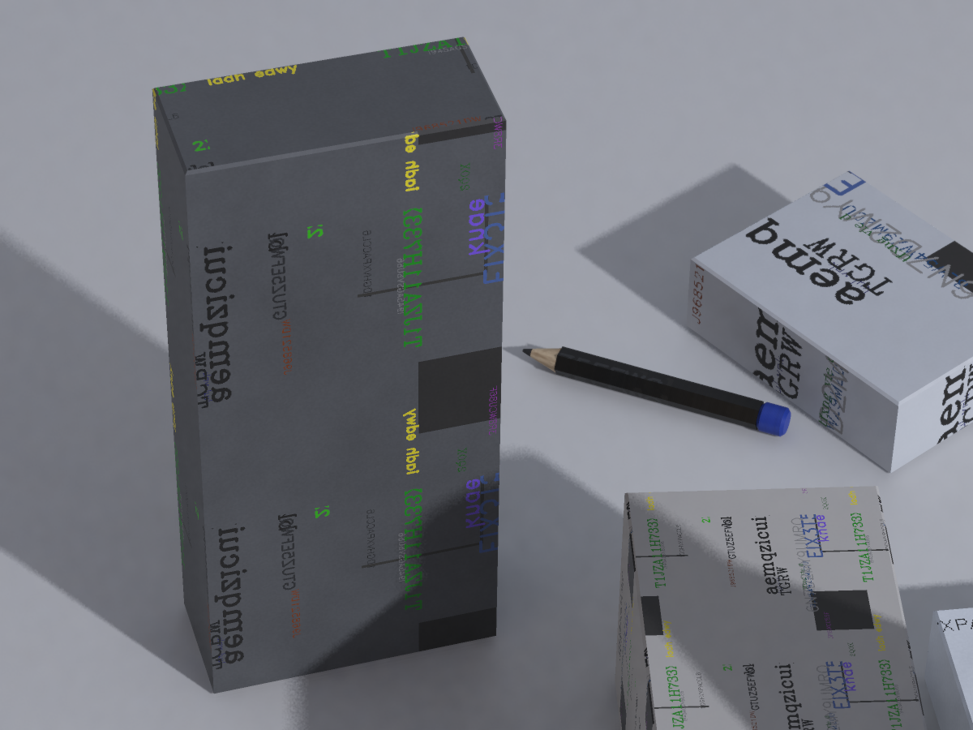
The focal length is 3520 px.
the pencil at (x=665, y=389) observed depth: 107.1 centimeters
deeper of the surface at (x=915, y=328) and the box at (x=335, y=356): The surface at (x=915, y=328)
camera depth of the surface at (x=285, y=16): 122.8 centimeters
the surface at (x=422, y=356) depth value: 92.3 centimeters
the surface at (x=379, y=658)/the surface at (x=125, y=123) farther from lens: The surface at (x=125, y=123)
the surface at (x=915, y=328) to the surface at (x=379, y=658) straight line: 19.8 centimeters
